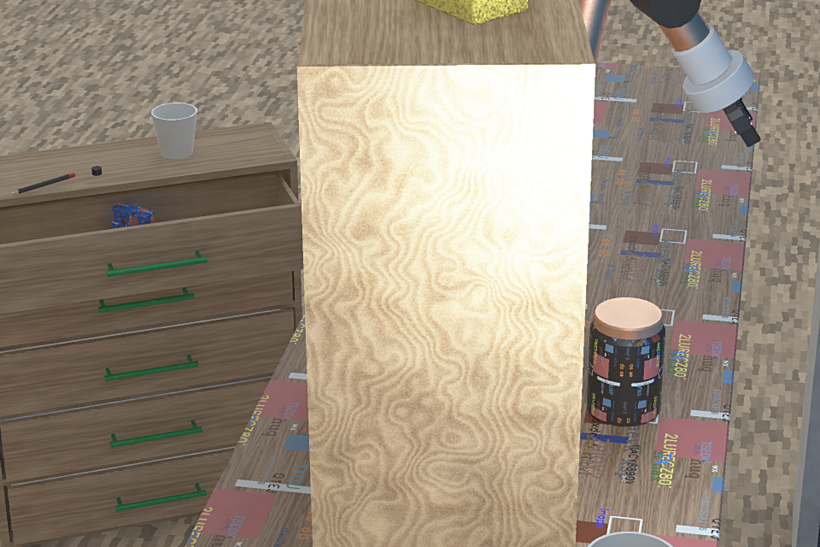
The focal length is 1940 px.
[INFO] camera-to-jar seen at (625, 361) distance (m): 2.15
[INFO] depth reading for point (172, 97) (m): 5.46
[INFO] straight-line distance point (468, 490) to the jar seen at (625, 361) (m): 0.39
[INFO] point (628, 309) observed depth (m): 2.18
